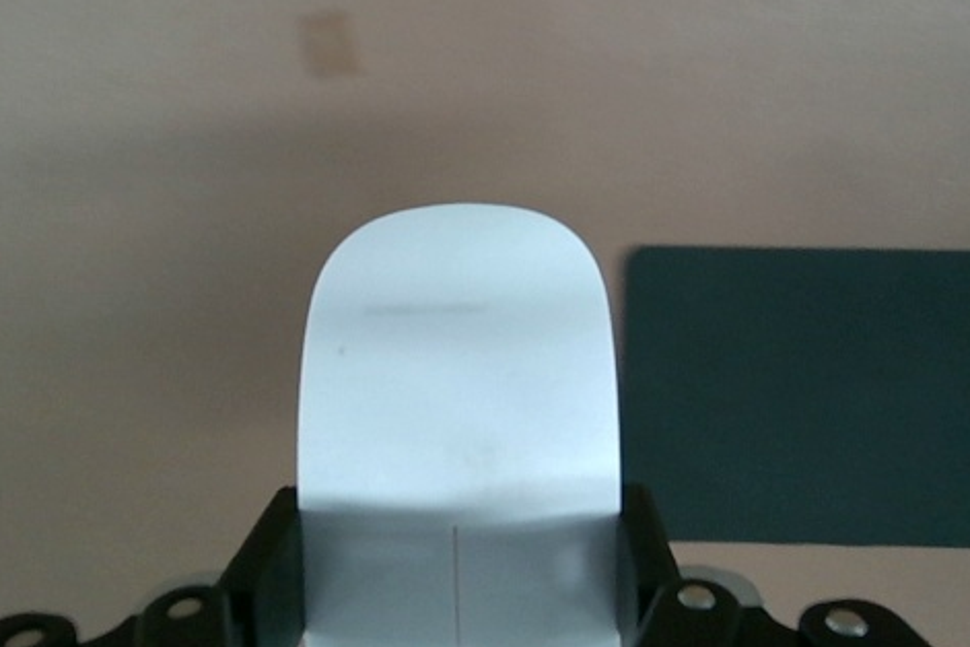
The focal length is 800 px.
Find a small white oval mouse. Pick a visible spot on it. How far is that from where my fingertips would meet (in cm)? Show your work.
Where the fingertips would meet: pixel (465, 521), depth ≈ 16.4 cm
Small white oval mouse: pixel (460, 394), depth ≈ 14.1 cm
Ahead = object depth - fingertip depth = 14.1 - 16.4 = -2.3 cm
Right of the fingertips ≈ 0.1 cm
Down from the fingertips ≈ -3.1 cm
Total distance = √(ahead² + right² + down²) = √((-2.3)² + 0.1² + (-3.1)²) = 3.9 cm
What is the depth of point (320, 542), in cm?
13.9
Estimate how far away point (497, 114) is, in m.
0.378
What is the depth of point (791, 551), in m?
0.423
